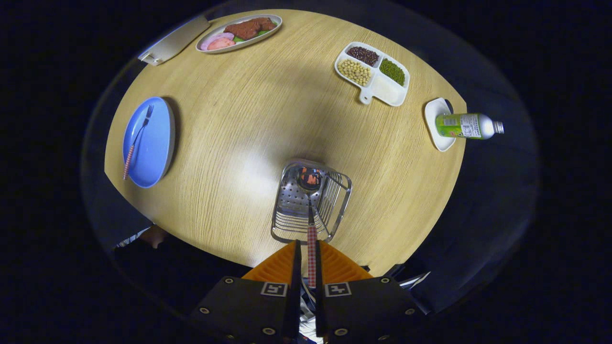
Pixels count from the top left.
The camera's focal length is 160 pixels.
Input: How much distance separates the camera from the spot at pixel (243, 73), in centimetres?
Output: approximately 19.4 centimetres
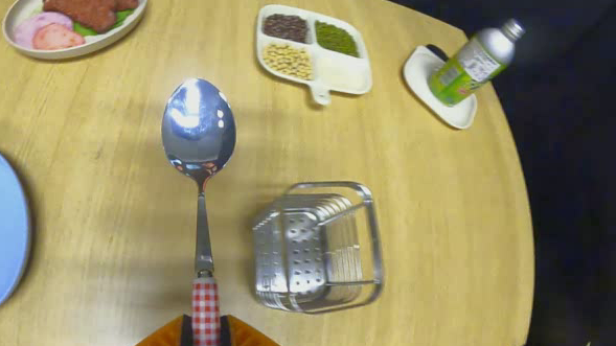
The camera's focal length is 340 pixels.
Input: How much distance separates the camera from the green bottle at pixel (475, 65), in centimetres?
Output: approximately 39.3 centimetres
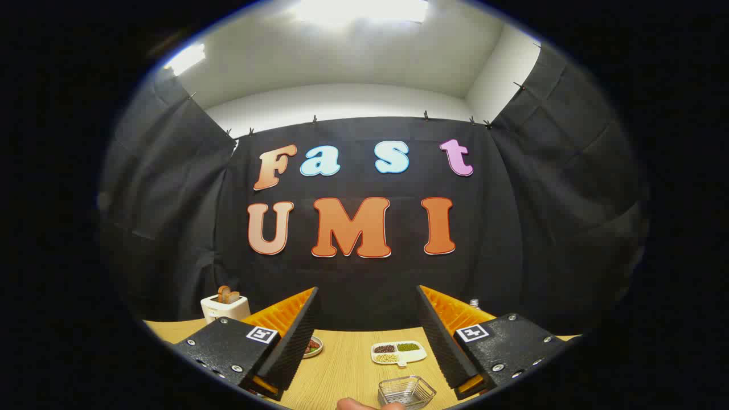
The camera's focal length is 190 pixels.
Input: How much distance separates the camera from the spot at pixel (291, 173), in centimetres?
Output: approximately 92.3 centimetres
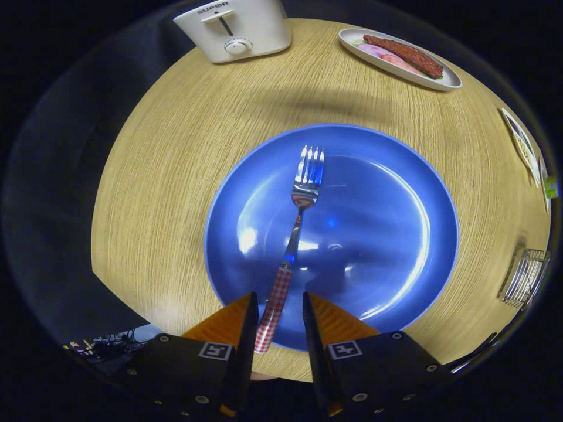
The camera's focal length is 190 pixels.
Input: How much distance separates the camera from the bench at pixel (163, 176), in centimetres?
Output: approximately 19.9 centimetres
